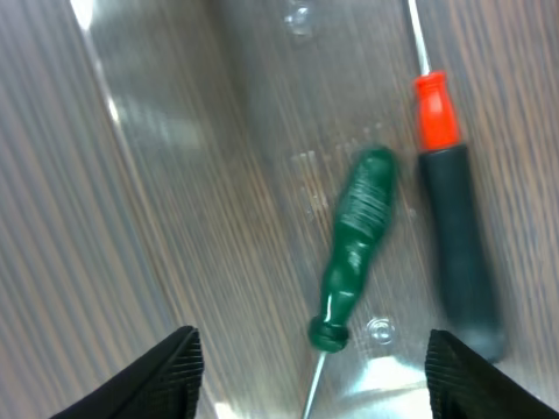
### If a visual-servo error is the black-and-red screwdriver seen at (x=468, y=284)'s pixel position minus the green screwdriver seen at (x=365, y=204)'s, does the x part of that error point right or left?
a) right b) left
a) right

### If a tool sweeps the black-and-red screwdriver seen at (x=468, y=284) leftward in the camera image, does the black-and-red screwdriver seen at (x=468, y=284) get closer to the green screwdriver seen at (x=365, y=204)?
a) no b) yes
b) yes

